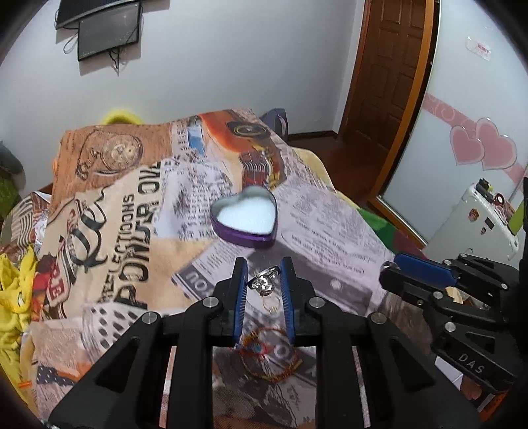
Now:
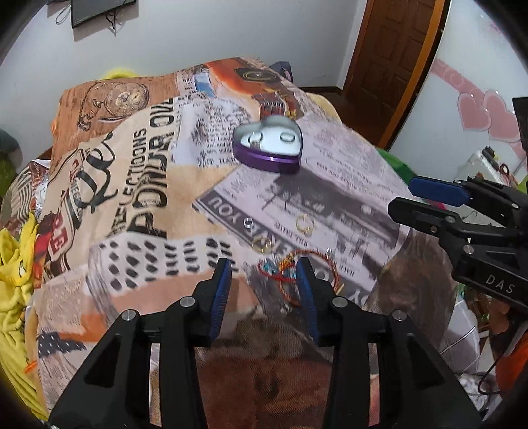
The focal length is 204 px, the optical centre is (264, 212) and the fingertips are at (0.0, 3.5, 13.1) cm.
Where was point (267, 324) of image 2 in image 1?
[225, 390]
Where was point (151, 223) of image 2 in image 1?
[134, 296]
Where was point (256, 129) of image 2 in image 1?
[235, 202]
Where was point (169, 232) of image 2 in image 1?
[149, 304]
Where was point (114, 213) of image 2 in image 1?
[104, 279]
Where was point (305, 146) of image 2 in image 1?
[281, 218]
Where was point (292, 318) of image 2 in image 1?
[249, 387]
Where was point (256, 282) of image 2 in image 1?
[220, 355]
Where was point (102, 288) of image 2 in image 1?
[94, 345]
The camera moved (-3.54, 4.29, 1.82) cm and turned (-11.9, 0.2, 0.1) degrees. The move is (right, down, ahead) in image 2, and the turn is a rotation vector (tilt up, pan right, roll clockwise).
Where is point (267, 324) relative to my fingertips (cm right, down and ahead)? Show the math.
Same point in image 1: (225, 390)
Lens distortion: too large to triangulate
Depth ≈ 12.8 cm
Right of the camera ≈ 0.2 cm
Down from the camera ≈ 7.9 cm
Offset = (right, down, depth) − fingertips = (0.2, 7.9, 12.8) − (0.0, 3.5, 13.1) = (0.2, 4.4, -0.3) cm
Would closing now pinch that exact spot? no
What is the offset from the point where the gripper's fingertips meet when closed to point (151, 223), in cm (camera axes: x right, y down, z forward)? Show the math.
Same point in image 1: (134, 296)
Lens distortion: too large to triangulate
Depth ≈ 16.8 cm
Right of the camera ≈ -10.6 cm
Down from the camera ≈ 1.0 cm
Offset = (right, down, depth) − fingertips = (-10.6, 1.0, 16.8) − (0.0, 3.5, 13.1) = (-10.6, -2.5, 3.7) cm
Would closing now pinch that exact spot? no
